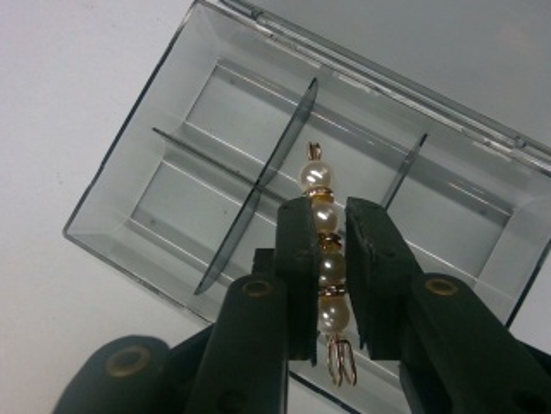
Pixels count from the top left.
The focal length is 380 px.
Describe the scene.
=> A dark two-fingered gripper holds a short string of pearl-like beads with gold-coloured metal parts. Below it is a clear plastic box with dividers, resting on a pale surface.
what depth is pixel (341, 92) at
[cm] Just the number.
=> 17.7
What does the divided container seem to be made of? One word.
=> Plastic
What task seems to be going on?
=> The gripper seems to be moving a beaded piece into or out of a divided box.
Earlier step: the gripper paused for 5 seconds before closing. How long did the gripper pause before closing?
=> It paused for 5 seconds.
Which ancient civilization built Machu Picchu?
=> Machu Picchu was built by the Inca civilization.
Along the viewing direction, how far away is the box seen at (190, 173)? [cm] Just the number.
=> 20.6
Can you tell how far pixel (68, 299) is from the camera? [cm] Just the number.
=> 21.3
